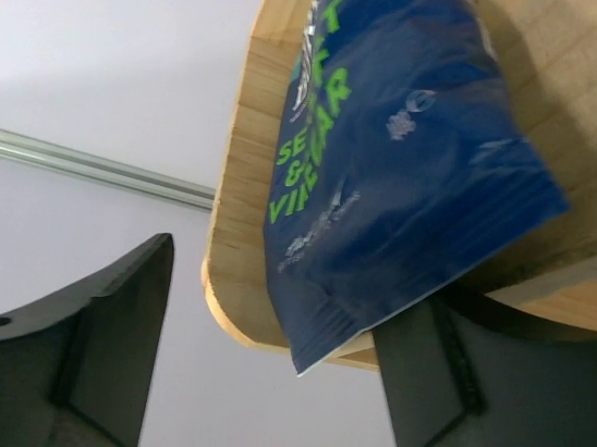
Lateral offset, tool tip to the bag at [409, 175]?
32 millimeters right
